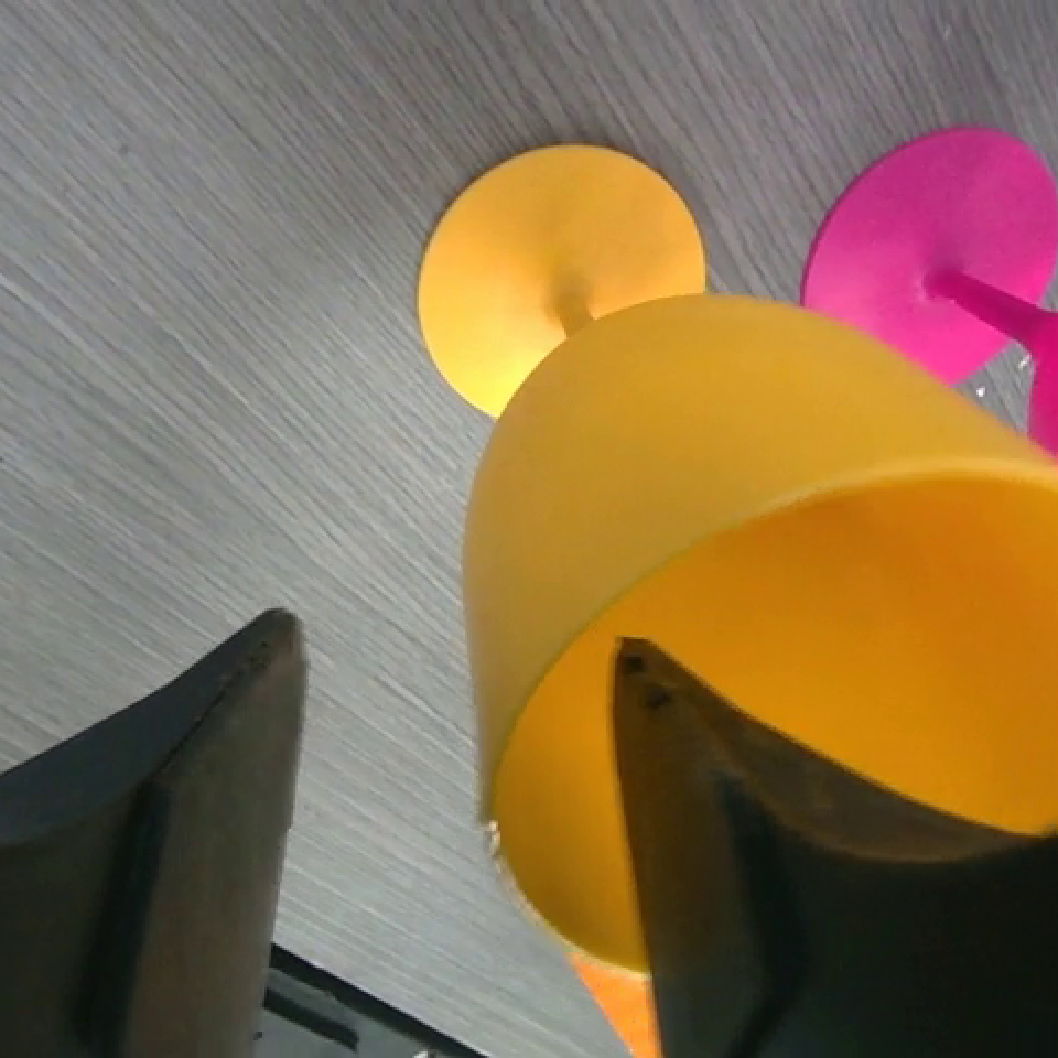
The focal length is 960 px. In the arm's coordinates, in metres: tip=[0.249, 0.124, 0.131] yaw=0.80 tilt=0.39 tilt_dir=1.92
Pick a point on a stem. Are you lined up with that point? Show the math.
Stem: at (1015, 318)
Spot straight below the gripper: (380, 374)
Offset right in the image ~ 0.142 m
Offset up in the image ~ 0.024 m
Image right, in the arm's axes = (cos(yaw), sin(yaw)) = (cos(0.80), sin(0.80)) = (0.697, 0.717)
Image up, in the arm's axes = (-sin(yaw), cos(yaw)) = (-0.717, 0.697)
Move = offset right * image right + offset up * image up = 0.142 * (0.697, 0.717) + 0.024 * (-0.717, 0.697) = (0.082, 0.119) m
Target = tip + move = (0.249, 0.124) + (0.082, 0.119) = (0.331, 0.243) m
Length of the move = sqrt(0.082**2 + 0.119**2) = 0.145 m
Lined up (within 0.02 m)? 0.145 >= 0.02, so no
